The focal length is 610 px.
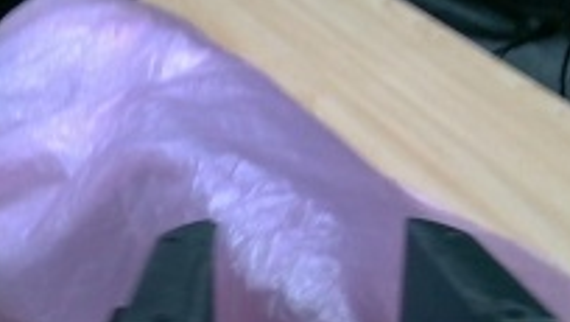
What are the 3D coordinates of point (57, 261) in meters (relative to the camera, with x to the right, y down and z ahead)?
(-0.058, 0.025, 0.149)

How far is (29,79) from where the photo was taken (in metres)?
0.177

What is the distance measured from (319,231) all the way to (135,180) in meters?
0.049

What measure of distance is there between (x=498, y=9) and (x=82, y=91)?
5.593ft

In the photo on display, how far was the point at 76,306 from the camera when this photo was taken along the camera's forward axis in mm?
148

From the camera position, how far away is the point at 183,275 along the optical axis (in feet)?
0.274

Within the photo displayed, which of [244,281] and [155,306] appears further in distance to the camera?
[244,281]

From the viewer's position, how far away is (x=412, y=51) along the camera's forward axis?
0.562m

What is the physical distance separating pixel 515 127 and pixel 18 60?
40.5 centimetres

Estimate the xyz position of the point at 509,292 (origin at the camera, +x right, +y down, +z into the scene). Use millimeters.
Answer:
(29, 17, 77)

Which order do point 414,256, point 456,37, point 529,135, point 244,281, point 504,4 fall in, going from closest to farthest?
point 414,256, point 244,281, point 529,135, point 456,37, point 504,4

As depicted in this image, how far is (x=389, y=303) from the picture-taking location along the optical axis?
11.8 centimetres

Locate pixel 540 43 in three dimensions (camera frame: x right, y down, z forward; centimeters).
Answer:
(71.4, -32.4, 177.4)

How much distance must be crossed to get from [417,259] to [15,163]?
4.68 inches

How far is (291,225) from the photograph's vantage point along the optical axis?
13.0 centimetres

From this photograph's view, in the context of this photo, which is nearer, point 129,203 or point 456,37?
point 129,203

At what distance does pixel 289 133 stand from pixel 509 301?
0.105 m

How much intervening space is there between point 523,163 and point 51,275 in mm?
391

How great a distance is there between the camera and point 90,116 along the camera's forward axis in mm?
169

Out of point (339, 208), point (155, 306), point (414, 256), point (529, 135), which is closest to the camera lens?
point (155, 306)

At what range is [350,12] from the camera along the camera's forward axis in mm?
610

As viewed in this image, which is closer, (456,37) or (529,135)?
(529,135)

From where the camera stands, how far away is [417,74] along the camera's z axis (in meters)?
0.539
